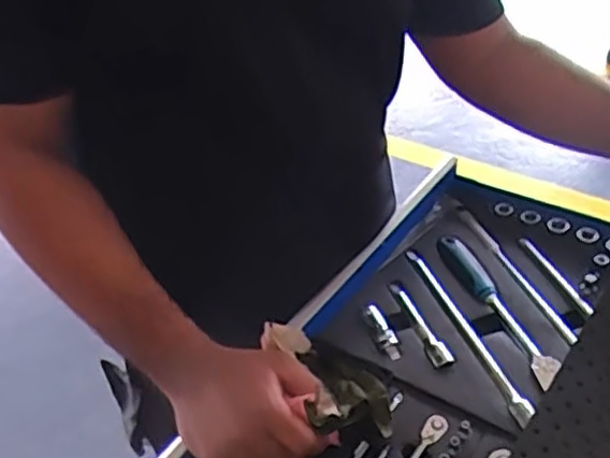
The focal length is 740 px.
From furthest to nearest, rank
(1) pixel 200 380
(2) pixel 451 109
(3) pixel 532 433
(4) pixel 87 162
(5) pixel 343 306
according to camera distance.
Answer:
(2) pixel 451 109, (5) pixel 343 306, (4) pixel 87 162, (1) pixel 200 380, (3) pixel 532 433

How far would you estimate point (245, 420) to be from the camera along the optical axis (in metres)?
0.553

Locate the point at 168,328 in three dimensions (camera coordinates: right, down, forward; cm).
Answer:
(-11.5, 8.4, 62.5)

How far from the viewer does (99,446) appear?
1.852 m

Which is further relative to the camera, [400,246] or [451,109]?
[451,109]

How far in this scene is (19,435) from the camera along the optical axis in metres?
1.911

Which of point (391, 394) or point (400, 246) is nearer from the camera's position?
point (391, 394)

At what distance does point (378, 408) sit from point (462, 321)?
0.133 m

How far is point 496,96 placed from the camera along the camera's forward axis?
2.416 ft

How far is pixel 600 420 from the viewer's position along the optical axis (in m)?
0.519

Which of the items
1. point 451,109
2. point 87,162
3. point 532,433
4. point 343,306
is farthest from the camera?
point 451,109

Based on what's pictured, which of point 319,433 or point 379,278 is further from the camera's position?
point 379,278

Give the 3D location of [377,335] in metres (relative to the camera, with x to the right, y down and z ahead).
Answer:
(0.070, 0.103, 0.707)

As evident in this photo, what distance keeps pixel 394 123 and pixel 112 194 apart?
6.017 ft

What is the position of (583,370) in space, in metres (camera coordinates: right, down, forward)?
(0.213, 0.108, 0.556)

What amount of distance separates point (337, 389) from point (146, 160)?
0.272 m

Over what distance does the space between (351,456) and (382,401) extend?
0.190 ft

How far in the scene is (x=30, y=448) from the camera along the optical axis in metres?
1.868

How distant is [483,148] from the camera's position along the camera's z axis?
2.394m

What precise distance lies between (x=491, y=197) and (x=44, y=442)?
4.833 ft

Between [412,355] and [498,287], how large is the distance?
124 millimetres

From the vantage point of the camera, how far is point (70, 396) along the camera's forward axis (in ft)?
6.465

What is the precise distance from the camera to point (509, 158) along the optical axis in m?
2.351
